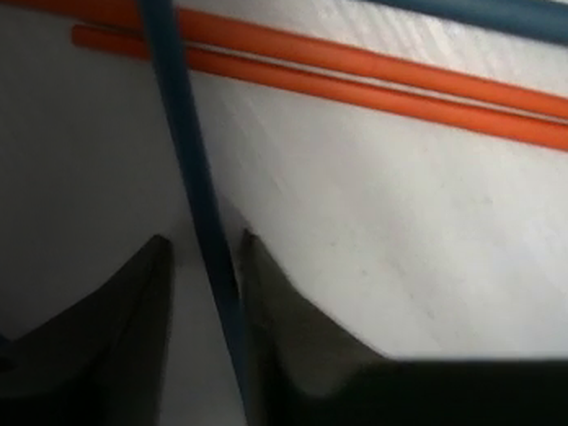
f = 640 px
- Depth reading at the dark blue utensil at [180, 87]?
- roughly 131 millimetres
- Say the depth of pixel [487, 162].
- roughly 148 millimetres
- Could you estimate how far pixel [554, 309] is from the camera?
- roughly 166 millimetres
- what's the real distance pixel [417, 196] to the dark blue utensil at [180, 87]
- roughly 60 millimetres
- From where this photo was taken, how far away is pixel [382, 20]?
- roughly 133 millimetres
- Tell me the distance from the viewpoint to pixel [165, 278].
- roughly 144 millimetres
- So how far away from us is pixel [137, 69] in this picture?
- roughly 132 millimetres
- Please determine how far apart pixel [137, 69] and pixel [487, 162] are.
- roughly 81 millimetres
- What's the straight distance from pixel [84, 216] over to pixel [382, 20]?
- roughly 79 millimetres
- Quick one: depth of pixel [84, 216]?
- roughly 144 millimetres
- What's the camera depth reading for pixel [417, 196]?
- roughly 150 millimetres
